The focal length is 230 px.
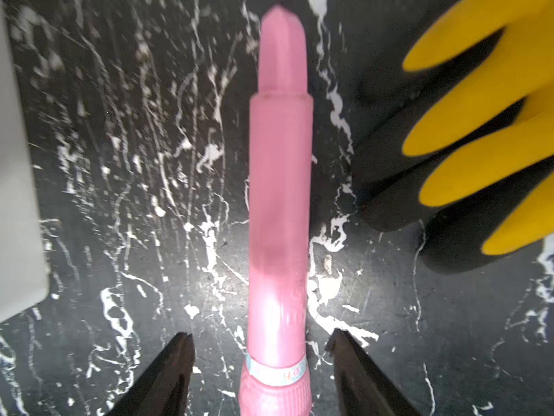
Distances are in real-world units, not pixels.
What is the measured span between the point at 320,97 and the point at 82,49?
16.0cm

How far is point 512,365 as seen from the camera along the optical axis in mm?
146

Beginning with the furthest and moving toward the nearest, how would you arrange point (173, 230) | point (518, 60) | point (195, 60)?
1. point (173, 230)
2. point (195, 60)
3. point (518, 60)

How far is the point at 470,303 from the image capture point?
143mm

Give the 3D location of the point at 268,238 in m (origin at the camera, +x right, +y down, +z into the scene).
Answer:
(-0.005, 0.015, 0.120)

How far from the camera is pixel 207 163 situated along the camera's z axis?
151 millimetres

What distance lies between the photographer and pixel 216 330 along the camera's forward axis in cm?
17.4

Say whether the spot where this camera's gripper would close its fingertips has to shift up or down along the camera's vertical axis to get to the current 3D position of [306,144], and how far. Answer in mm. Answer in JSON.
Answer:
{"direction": "up", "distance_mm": 81}

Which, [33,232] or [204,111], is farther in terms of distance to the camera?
[33,232]

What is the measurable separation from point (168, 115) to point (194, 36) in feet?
0.151

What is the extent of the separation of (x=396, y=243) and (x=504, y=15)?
0.103 metres

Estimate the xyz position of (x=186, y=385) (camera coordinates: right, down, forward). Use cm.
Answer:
(-3.3, 6.0, 8.2)

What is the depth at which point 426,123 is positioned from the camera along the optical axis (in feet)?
0.356

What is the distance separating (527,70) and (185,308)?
0.736 ft

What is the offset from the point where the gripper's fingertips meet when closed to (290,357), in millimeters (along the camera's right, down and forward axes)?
(13, 25, 34)

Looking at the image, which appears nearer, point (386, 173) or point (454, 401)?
point (386, 173)

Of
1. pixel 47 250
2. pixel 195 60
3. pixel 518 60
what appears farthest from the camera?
pixel 47 250

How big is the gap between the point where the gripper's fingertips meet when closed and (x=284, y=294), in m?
0.031

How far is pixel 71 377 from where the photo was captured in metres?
0.210

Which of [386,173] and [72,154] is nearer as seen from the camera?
[386,173]

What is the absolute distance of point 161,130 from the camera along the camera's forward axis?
5.95 inches

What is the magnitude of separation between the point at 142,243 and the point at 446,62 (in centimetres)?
20.6

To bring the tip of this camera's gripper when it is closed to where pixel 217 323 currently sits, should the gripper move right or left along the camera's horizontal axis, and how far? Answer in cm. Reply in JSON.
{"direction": "left", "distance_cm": 4.0}

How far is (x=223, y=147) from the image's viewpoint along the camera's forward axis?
0.483 feet

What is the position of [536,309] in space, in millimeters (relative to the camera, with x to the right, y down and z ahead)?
(144, 52, 138)

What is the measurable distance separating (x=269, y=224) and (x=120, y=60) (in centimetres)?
14.1

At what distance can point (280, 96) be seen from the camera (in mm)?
109
